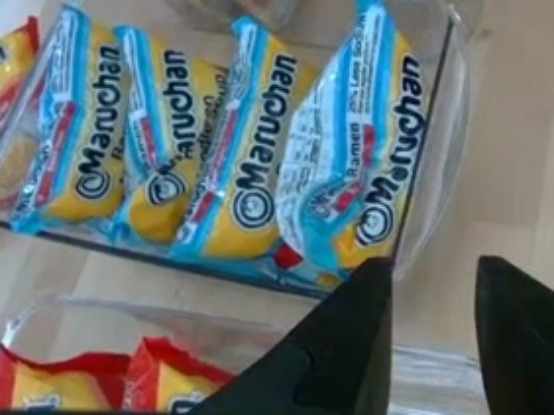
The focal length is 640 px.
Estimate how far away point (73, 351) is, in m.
0.399
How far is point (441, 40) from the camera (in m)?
0.299
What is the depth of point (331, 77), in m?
0.296
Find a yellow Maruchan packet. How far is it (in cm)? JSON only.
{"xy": [228, 231], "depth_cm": 30.5}
